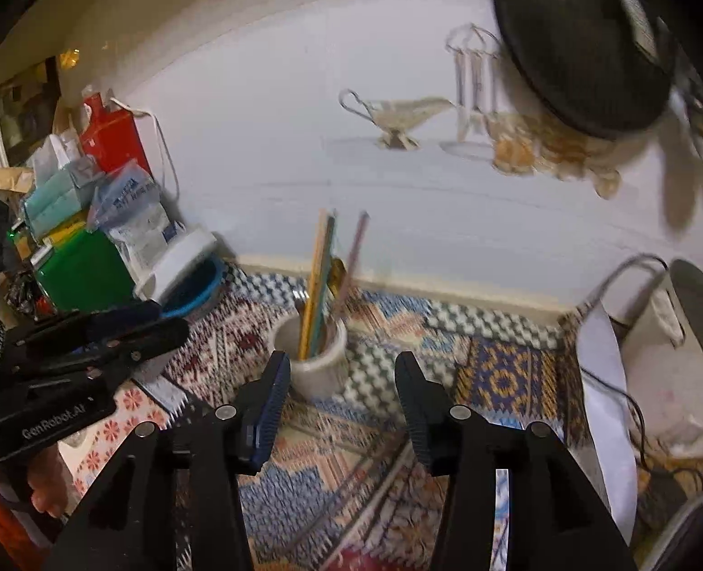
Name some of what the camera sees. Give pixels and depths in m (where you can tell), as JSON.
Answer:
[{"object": "green box", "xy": [84, 272]}, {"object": "cup", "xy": [318, 367], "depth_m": 0.282}]

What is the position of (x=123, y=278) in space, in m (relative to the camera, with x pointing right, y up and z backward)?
(-0.428, 0.016, -0.399)

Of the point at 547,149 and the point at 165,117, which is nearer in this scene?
the point at 547,149

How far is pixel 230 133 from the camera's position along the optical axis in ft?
1.156

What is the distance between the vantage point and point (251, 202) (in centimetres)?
43.3

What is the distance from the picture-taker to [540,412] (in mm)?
279

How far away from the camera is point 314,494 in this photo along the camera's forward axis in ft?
0.807

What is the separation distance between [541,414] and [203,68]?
0.680m

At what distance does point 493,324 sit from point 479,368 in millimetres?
81

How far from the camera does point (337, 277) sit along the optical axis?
0.311 metres

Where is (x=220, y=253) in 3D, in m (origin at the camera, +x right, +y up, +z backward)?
(-0.279, 0.069, -0.552)

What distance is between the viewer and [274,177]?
38.7 centimetres

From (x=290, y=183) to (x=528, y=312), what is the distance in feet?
1.351

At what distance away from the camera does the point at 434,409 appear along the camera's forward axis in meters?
0.081

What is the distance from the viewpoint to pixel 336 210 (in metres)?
0.396

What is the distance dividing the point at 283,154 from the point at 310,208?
9.2 centimetres

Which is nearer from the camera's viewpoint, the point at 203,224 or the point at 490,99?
the point at 490,99

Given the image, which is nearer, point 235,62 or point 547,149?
point 547,149
